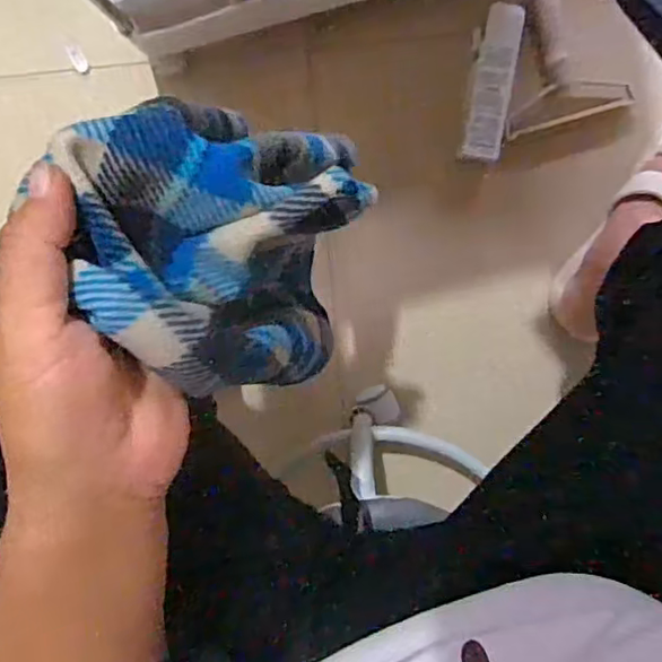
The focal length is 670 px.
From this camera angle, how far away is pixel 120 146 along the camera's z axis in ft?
0.82

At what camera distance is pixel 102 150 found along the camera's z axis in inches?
9.77

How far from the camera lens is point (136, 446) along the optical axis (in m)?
0.25

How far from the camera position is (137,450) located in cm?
24.6

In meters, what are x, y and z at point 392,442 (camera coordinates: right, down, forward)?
(0.063, 0.113, 0.682)

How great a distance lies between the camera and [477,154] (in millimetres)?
702

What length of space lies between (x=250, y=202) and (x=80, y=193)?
0.07 metres

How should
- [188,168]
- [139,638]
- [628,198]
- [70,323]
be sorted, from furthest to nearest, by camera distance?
[628,198] > [139,638] > [188,168] > [70,323]

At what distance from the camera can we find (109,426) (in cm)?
23.4

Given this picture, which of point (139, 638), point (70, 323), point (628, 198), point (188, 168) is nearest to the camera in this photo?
point (70, 323)

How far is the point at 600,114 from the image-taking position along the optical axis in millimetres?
720

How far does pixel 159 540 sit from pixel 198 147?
15.9cm

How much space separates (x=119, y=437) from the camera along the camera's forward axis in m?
0.24

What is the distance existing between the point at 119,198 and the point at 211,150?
0.136 ft

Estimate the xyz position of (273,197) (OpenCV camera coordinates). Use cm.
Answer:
(-2.3, -5.5, 27.5)

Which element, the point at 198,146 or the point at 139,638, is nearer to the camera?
the point at 198,146

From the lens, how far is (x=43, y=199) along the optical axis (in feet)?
0.74

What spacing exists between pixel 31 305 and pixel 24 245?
20 mm

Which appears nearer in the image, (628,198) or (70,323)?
(70,323)

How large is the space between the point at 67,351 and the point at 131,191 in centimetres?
7.3

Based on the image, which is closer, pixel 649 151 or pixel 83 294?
pixel 83 294

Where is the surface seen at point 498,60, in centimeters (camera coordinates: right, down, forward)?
(16.9, -27.3, 67.8)

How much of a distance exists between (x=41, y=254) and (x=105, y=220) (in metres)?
0.03
